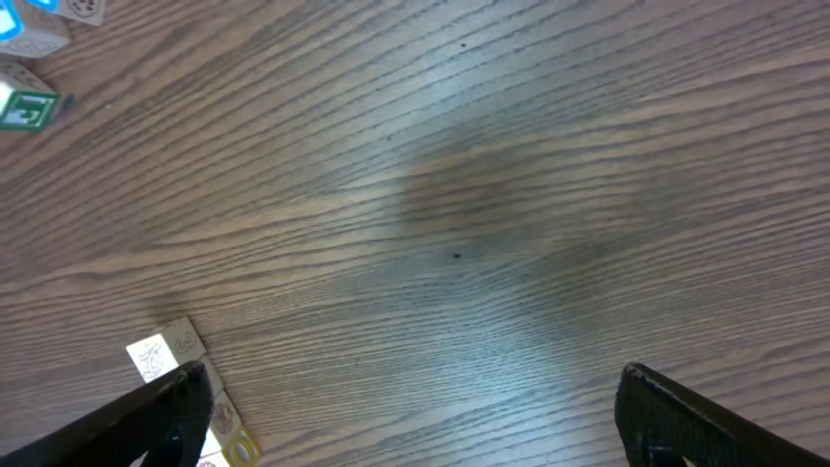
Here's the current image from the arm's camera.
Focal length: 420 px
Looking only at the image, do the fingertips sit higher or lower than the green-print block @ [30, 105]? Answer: Lower
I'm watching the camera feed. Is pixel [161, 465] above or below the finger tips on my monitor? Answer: Below
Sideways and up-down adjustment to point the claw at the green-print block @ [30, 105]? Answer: Left 24 centimeters, up 4 centimeters
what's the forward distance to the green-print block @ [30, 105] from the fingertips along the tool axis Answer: 19 centimeters
